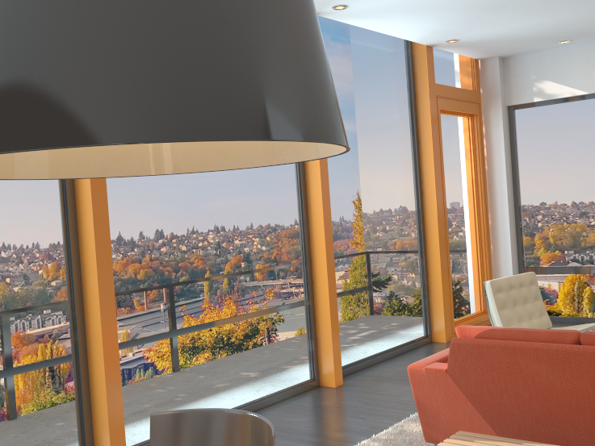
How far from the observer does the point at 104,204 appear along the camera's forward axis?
436 centimetres

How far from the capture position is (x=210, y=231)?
17.3 feet

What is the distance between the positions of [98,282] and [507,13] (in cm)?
431

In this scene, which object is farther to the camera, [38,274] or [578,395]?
[38,274]

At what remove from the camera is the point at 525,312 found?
592 centimetres

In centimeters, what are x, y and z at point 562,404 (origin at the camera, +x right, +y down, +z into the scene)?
(126, 86, 336)

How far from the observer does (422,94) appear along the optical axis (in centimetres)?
752

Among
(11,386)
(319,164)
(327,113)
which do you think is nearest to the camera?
(327,113)

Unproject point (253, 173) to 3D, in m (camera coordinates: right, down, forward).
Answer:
(-0.35, -0.39, 5.64)

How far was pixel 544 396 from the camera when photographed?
11.2 ft

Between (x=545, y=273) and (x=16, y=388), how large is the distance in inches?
242

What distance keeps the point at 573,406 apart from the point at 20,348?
2978mm

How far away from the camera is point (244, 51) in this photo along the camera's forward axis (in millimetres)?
797

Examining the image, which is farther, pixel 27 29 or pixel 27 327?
pixel 27 327

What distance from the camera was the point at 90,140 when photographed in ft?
2.40

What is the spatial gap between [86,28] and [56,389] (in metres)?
3.91

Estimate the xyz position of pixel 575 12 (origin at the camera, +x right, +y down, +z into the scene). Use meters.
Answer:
(2.55, -1.93, 6.45)

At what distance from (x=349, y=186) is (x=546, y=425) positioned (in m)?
3.54

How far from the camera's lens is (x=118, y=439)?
4.37m

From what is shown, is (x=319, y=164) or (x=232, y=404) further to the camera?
(x=319, y=164)

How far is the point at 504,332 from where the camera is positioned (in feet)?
11.7

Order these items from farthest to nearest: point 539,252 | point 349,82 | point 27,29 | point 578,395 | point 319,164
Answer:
point 539,252 → point 349,82 → point 319,164 → point 578,395 → point 27,29

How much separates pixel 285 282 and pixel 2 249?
94.7 inches
